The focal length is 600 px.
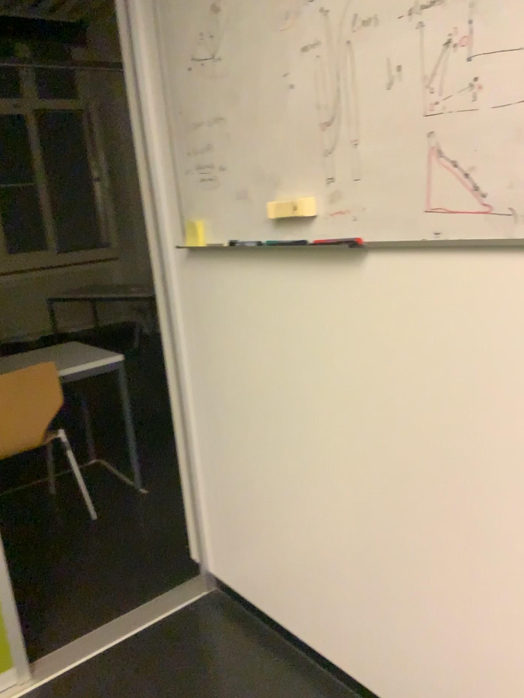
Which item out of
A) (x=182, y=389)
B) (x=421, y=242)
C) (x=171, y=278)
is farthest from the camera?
(x=182, y=389)

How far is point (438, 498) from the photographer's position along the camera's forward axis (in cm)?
130

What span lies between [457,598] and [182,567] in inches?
53.2

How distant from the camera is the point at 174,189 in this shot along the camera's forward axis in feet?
5.96

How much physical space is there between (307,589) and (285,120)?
4.33 ft

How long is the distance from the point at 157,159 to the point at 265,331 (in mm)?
624

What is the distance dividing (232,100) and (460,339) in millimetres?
853

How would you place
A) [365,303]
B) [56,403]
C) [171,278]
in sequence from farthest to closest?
1. [56,403]
2. [171,278]
3. [365,303]

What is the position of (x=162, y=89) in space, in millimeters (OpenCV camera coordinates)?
(-292, -765, 1745)

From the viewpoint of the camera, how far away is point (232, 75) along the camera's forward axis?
151 cm

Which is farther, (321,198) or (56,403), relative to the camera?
(56,403)

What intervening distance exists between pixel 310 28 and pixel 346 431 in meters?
0.93

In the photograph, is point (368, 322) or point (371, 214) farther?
point (368, 322)

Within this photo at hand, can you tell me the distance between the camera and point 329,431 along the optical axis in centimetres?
153

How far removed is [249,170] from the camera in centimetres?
154

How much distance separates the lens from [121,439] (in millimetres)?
3658

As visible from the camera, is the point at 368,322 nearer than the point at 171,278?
Yes

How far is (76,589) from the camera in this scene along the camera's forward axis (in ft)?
7.56

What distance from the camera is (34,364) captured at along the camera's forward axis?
2.75 m

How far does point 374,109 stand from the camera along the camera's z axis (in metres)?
1.17

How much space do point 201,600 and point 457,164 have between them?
1762mm

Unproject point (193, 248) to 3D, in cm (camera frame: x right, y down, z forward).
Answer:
(-21, -31, 183)

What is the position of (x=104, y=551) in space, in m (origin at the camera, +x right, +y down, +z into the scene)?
(-0.67, 0.86, 2.56)
